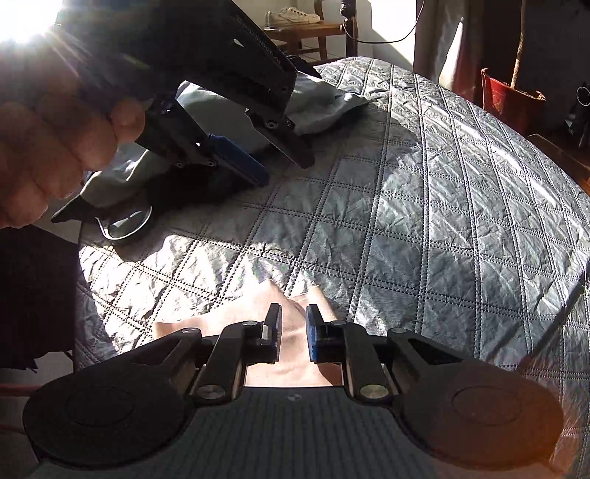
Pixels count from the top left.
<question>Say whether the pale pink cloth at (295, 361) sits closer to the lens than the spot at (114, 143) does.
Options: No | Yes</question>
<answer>No</answer>
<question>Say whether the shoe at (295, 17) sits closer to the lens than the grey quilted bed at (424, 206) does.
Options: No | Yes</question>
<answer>No</answer>
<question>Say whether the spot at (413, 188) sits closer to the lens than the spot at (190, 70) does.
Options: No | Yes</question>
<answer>No</answer>
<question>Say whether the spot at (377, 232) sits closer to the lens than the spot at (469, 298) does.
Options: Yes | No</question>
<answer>No</answer>
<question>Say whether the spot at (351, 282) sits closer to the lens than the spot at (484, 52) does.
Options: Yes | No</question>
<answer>Yes</answer>
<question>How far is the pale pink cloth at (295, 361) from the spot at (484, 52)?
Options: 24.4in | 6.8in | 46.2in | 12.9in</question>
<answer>46.2in</answer>
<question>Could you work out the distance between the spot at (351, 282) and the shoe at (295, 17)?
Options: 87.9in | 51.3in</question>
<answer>51.3in</answer>
